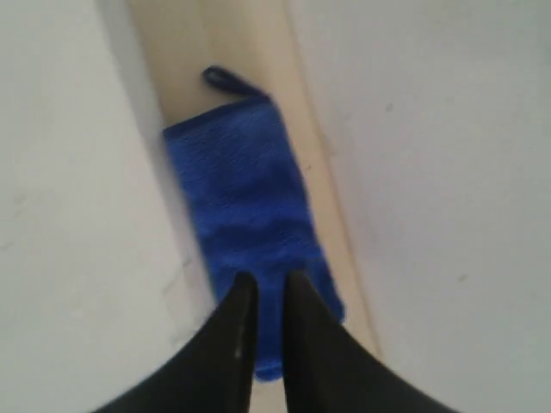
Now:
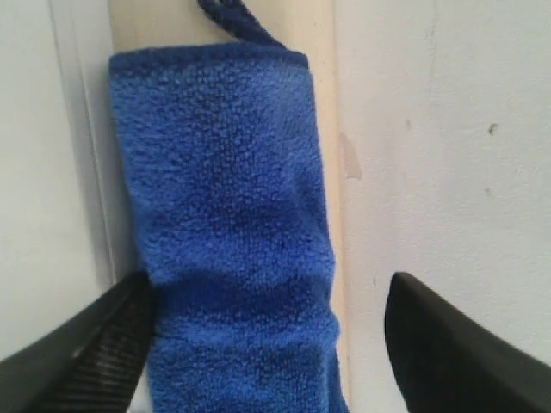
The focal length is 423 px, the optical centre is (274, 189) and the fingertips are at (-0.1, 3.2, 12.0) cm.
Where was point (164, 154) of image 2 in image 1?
[193, 171]
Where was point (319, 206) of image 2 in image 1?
[290, 178]
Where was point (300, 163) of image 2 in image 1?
[271, 157]
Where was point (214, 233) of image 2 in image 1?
[226, 205]
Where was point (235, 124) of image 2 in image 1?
[224, 147]
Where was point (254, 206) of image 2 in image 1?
[244, 186]
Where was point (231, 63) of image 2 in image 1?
[215, 119]
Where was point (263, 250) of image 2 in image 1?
[255, 208]
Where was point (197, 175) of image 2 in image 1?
[211, 178]
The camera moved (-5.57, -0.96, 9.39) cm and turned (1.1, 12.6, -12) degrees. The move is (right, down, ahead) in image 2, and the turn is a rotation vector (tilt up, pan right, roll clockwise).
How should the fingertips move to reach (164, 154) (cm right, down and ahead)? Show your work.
Same point in image 1: (193, 171)
Lens distortion: small
Corrected for the turn = (193, 171) rotated by (-1.1, -12.6, 12) degrees = (97, 150)
Parallax in x = 97 - 164 = -67 px
Pixels from centre = 97 - 274 = -177 px
Depth = (focal length * move right - pixels from centre * move ahead) / parallax = (423 * (-5.57) - (-177) * 9.39) / (-67) = (-2356.11 - (-1662.03)) / (-67) = -694.08 / (-67) = 10.4 cm
Right of the camera = (x - centre x) * depth / focal length = (164 - 274) * 10.4 / 423 = -2.7 cm
Down from the camera = (y - centre y) * depth / focal length = (154 - 189) * 10.4 / 423 = -0.9 cm
Offset = (right, down, depth) - fingertips = (-2.7, -0.9, 10.4) - (-0.1, 3.2, 12.0) = (-2.6, -4.1, -1.6) cm
Between the fingers? no
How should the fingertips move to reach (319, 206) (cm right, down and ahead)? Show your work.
Same point in image 1: (290, 178)
Lens distortion: small
Corrected for the turn = (290, 178) rotated by (-1.1, -12.6, 12) degrees = (198, 180)
Parallax in x = 198 - 319 = -121 px
Pixels from centre = 198 - 274 = -76 px
Depth = (focal length * move right - pixels from centre * move ahead) / parallax = (423 * (-5.57) - (-76) * 9.39) / (-121) = (-2356.11 - (-713.64)) / (-121) = -1642.47 / (-121) = 13.6 cm
Right of the camera = (x - centre x) * depth / focal length = (319 - 274) * 13.6 / 423 = 1.4 cm
Down from the camera = (y - centre y) * depth / focal length = (206 - 189) * 13.6 / 423 = 0.5 cm
Offset = (right, down, depth) - fingertips = (1.4, 0.5, 13.6) - (-0.1, 3.2, 12.0) = (1.5, -2.7, 1.6) cm
Between the fingers? no
